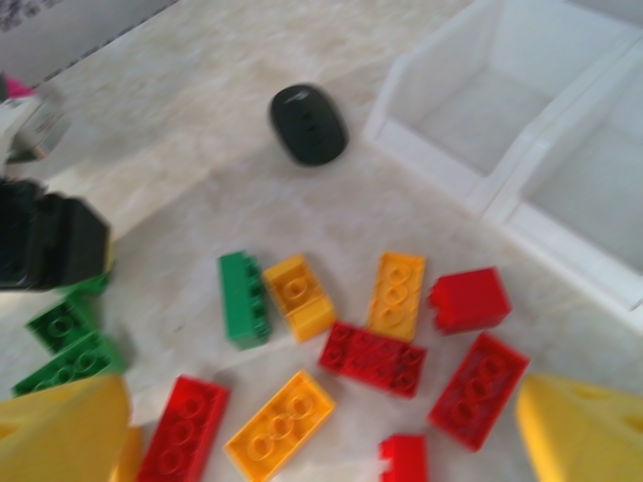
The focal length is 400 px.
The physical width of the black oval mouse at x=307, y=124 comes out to 6 cm.
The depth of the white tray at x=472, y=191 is 28 cm.
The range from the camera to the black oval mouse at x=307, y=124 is 35 cm.
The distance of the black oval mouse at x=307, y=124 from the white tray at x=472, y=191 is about 16 cm.
